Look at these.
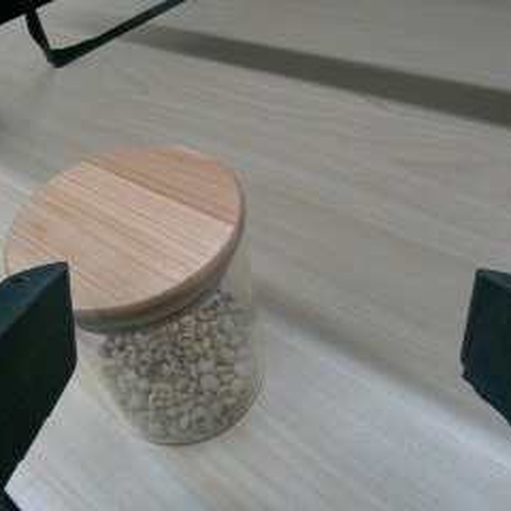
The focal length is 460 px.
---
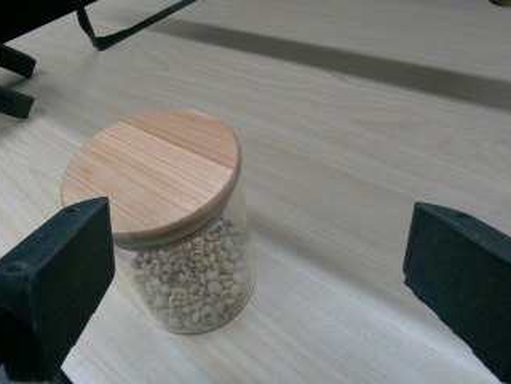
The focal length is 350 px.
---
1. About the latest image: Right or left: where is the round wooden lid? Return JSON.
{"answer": "left"}
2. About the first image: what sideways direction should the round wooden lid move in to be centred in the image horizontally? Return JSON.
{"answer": "right"}
